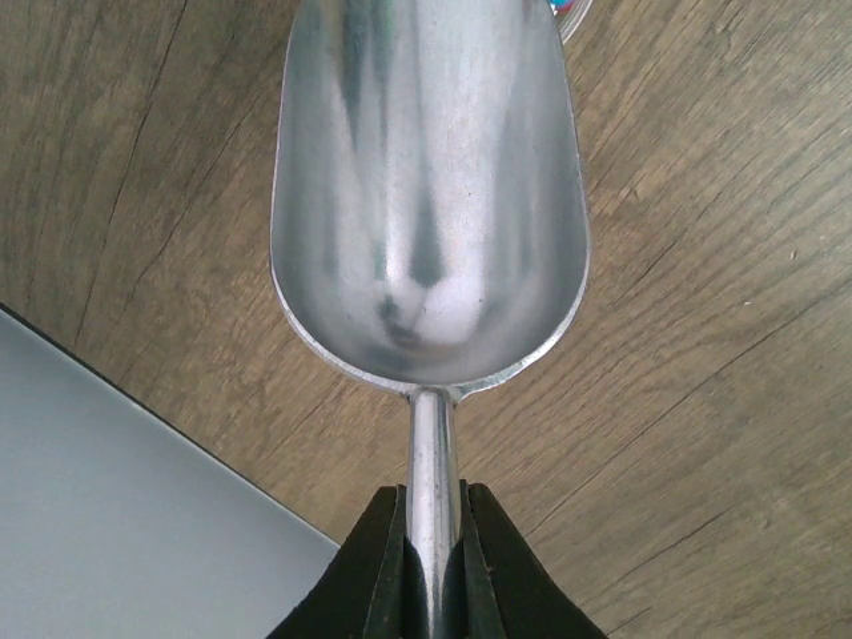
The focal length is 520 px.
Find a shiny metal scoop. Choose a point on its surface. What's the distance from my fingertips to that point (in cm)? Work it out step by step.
Where the fingertips would meet: at (434, 514), depth ~ 9.5 cm
Shiny metal scoop: at (430, 226), depth ~ 10.2 cm
Ahead = object depth - fingertip depth = 10.2 - 9.5 = 0.7 cm
Right of the fingertips ~ -0.1 cm
Down from the fingertips ~ -5.4 cm
Total distance = sqrt(ahead**2 + right**2 + down**2) = sqrt(0.7**2 + (-0.1)**2 + (-5.4)**2) = 5.4 cm
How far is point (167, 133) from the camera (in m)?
0.248
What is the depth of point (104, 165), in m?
0.264
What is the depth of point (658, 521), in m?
0.281
